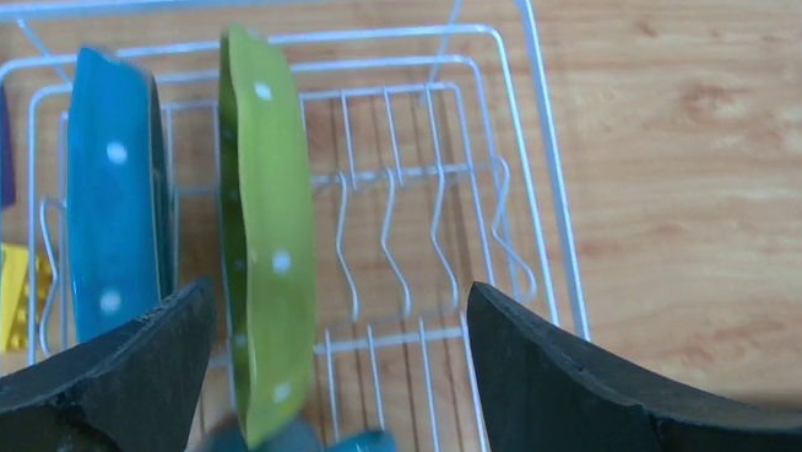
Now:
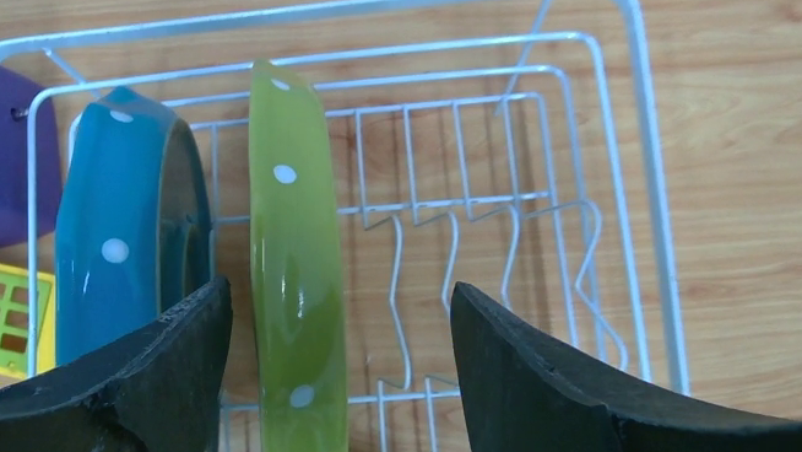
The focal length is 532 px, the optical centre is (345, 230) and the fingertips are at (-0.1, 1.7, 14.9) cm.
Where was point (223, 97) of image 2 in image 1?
[175, 79]
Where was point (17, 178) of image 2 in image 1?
out of view
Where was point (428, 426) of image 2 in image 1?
[372, 375]
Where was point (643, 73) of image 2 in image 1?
[538, 64]
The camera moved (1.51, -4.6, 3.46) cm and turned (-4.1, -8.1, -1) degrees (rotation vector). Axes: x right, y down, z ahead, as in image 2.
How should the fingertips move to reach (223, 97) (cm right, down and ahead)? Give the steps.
Same point in image 1: (175, 79)
Lens distortion: small
Without the rotation = (175, 79) rotated by (4.1, 8.1, 1) degrees = (255, 41)
Shift in y = 41 - 97 = -56 px
Pixels from centre = 41 - 230 = -189 px
Depth = (focal length · move down - pixels from centre · move ahead) / shift = (532 · (-4.6) - (-189) · 3.46) / (-56) = (-2447.2 - (-653.94)) / (-56) = -1793.26 / (-56) = 32.0 cm
Right of the camera = (x - centre x) · depth / focal length = (223 - 345) · 32.0 / 532 = -7.3 cm
Down from the camera = (y - centre y) · depth / focal length = (97 - 230) · 32.0 / 532 = -8.0 cm
Offset = (right, down, depth) - fingertips = (-7.3, -8.0, 32.0) - (-0.1, 1.7, 14.9) = (-7.2, -9.7, 17.1) cm
Between the fingers? no
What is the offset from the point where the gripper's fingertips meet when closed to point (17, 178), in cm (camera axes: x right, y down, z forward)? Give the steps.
Same point in image 1: out of view, so can't triangulate
Estimated depth ≈ 32.2 cm
Right of the camera ≈ -20.1 cm
Down from the camera ≈ -3.1 cm
Offset = (right, down, depth) - fingertips = (-20.1, -3.1, 32.2) - (-0.1, 1.7, 14.9) = (-20.0, -4.8, 17.3) cm
Between the fingers? no
